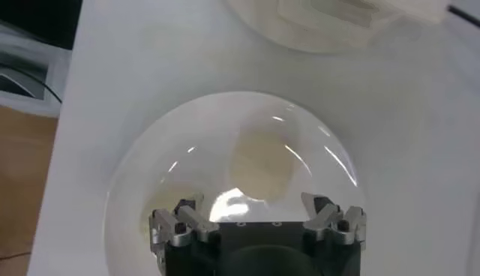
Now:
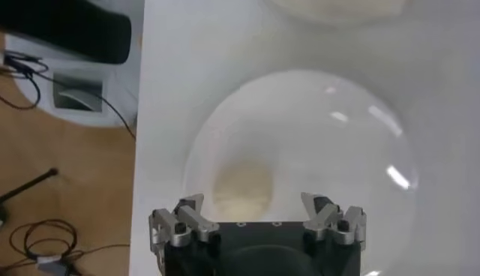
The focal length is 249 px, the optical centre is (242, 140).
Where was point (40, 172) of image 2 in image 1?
out of view
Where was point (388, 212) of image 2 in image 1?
hidden
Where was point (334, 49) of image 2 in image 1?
[293, 75]
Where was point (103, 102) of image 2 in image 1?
[46, 90]
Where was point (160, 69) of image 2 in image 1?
[96, 66]
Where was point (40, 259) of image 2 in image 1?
out of view
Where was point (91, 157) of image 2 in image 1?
[28, 147]
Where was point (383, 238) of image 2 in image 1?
out of view
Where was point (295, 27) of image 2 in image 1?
[255, 45]
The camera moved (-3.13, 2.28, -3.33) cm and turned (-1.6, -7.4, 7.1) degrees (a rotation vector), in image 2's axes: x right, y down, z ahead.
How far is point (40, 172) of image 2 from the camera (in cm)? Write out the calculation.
Match in image 1: out of view, so can't triangulate
Estimated depth ≈ 115.4 cm
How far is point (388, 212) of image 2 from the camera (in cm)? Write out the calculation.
Match in image 1: hidden, so can't triangulate
Estimated depth ≈ 34.7 cm
